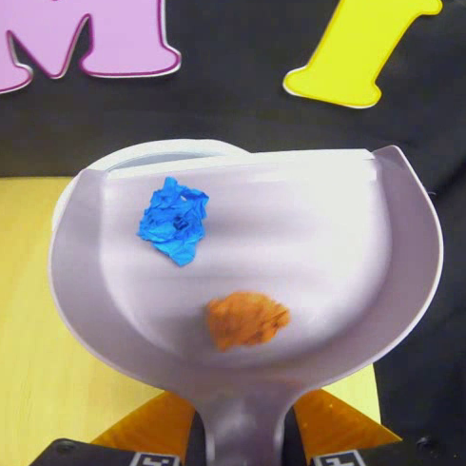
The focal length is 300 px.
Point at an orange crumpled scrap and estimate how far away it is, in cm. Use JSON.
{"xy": [247, 320], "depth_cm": 15.4}
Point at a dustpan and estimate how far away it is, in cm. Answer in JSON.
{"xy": [354, 278], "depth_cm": 15.9}
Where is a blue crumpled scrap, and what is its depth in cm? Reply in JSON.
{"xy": [174, 220], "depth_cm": 17.4}
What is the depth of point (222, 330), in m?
0.154
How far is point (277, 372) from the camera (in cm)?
13.2
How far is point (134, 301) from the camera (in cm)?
16.4
